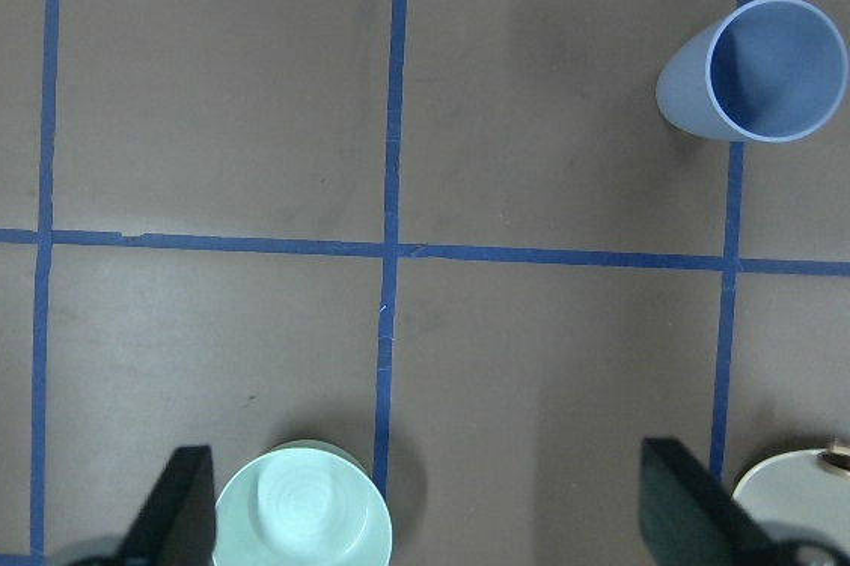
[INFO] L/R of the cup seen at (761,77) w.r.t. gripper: Right
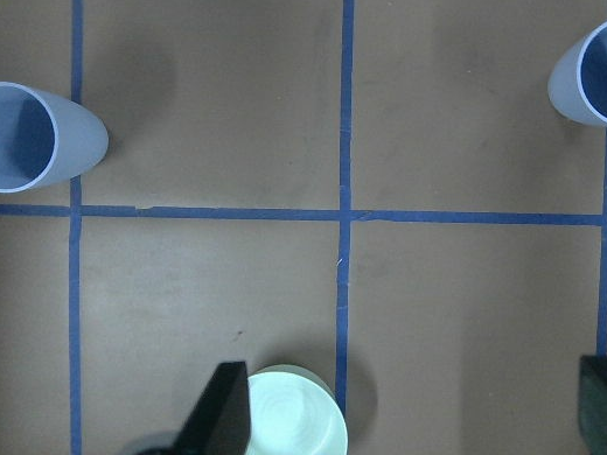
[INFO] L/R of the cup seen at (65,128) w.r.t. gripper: Left
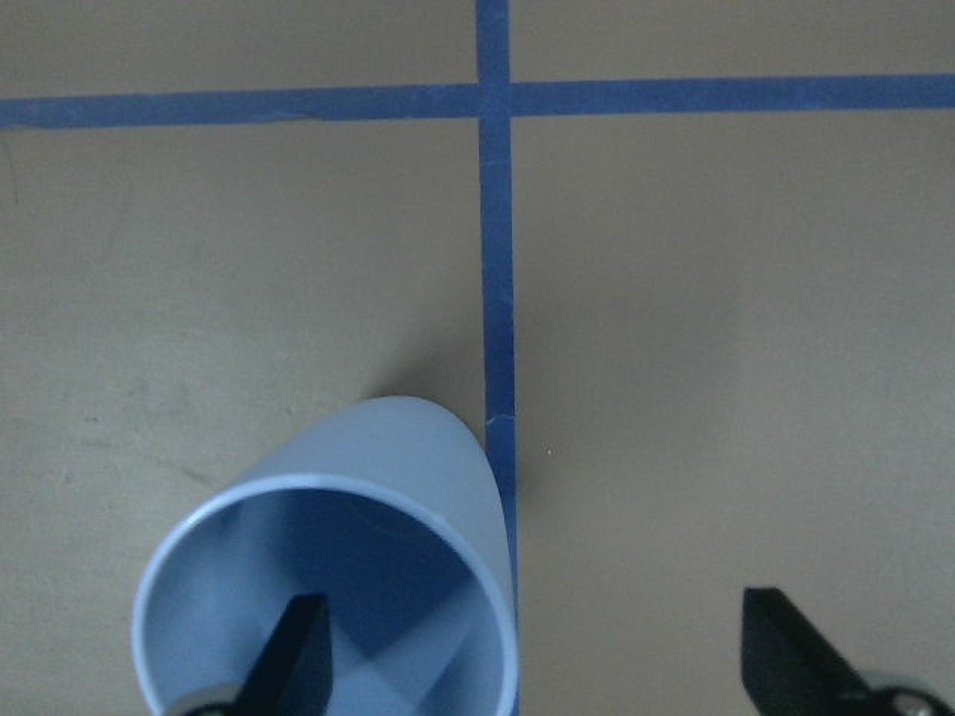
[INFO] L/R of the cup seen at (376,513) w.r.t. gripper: Left
